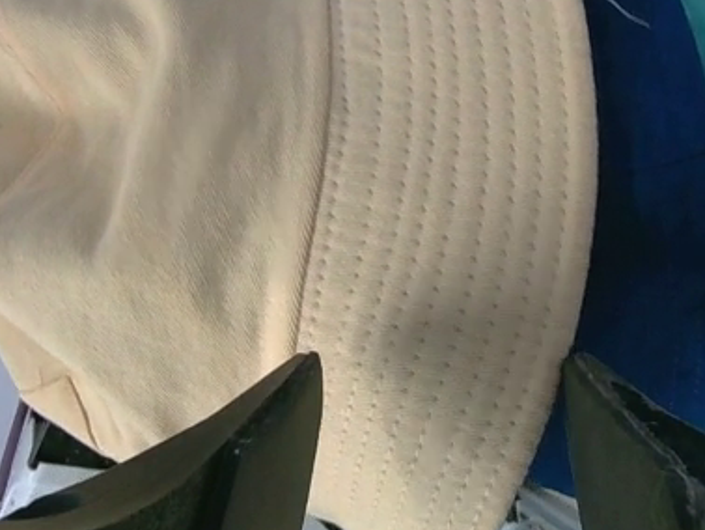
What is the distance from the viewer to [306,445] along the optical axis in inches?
5.32

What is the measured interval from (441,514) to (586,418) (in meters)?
0.06

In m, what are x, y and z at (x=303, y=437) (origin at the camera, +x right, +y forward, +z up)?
(-0.008, 0.133, -0.031)

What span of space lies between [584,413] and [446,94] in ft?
0.24

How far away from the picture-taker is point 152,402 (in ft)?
0.66

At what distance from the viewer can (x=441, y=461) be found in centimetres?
16.5

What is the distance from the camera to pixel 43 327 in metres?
0.21

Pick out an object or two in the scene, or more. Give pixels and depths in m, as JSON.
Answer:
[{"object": "tan hat", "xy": [219, 131], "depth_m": 0.176}, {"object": "dark blue hat", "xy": [646, 167], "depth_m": 0.156}]

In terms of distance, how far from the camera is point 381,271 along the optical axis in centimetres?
16.1

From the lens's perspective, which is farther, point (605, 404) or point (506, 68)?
point (506, 68)

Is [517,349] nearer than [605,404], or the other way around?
[605,404]

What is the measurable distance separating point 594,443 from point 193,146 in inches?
4.50

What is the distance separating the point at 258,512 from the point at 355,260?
0.232 feet

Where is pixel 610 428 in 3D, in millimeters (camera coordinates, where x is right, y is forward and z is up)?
(38, 104, -24)

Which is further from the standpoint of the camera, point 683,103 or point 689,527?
point 683,103

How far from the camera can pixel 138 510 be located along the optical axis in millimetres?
67

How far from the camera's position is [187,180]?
18.0 centimetres

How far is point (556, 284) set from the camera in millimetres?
148
